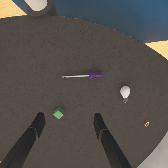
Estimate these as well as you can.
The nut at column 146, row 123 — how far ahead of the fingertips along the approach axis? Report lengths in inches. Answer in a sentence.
Along the tool axis, the nut at column 146, row 123 sits beyond the tool tip by 5 inches.
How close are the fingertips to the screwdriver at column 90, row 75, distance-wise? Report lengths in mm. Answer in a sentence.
The screwdriver at column 90, row 75 lies roughly 143 millimetres from the fingertips.
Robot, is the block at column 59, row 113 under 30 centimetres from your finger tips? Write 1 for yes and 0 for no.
1
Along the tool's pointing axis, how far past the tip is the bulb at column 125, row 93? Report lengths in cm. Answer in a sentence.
For the fingertips to be even with the bulb at column 125, row 93, the arm must advance 11 centimetres.
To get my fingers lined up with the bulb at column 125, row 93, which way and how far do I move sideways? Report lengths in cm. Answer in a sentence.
To be in line with the bulb at column 125, row 93, the fingertips should slide 17 centimetres to the right.
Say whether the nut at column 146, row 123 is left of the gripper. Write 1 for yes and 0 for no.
0
